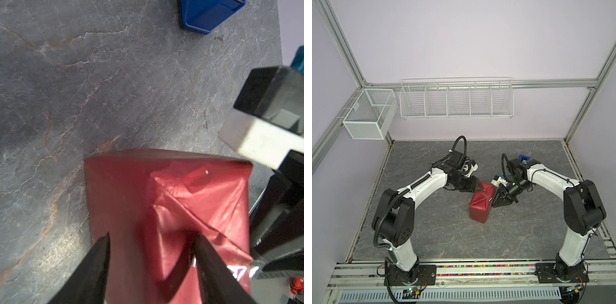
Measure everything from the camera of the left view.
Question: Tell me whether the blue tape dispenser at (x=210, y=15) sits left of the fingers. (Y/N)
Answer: N

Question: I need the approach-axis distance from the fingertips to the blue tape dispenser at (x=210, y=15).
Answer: 21.0 centimetres

